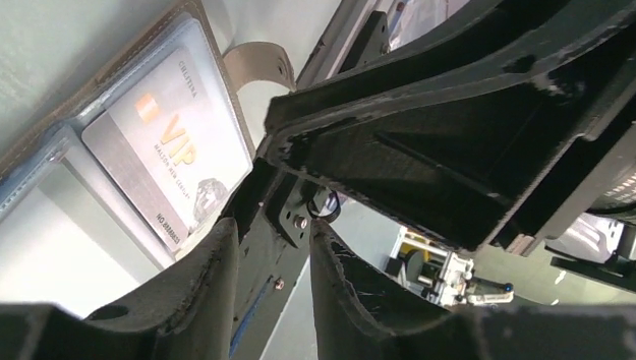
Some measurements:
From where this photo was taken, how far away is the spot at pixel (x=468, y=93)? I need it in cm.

13.8 centimetres

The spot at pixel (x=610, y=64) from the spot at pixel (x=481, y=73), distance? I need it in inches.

1.4 inches

